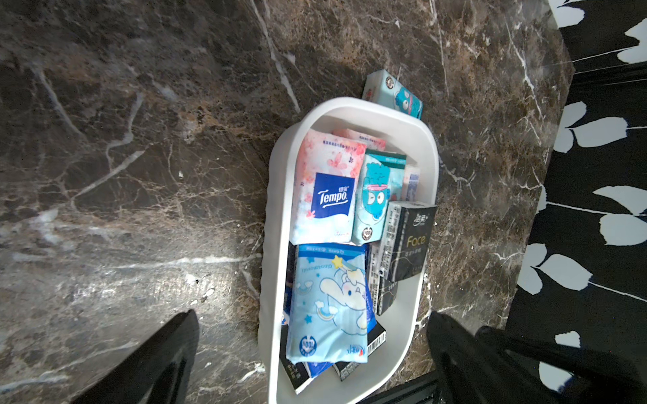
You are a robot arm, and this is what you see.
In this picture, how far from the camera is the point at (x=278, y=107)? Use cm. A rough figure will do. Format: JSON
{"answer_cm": 19}

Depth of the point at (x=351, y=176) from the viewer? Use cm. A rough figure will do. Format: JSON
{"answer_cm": 16}

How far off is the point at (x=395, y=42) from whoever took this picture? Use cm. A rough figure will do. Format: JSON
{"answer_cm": 25}

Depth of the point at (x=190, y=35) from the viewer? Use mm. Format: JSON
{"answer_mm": 153}

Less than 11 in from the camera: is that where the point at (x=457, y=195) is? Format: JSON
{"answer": false}

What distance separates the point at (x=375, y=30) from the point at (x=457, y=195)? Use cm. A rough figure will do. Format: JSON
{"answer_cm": 27}

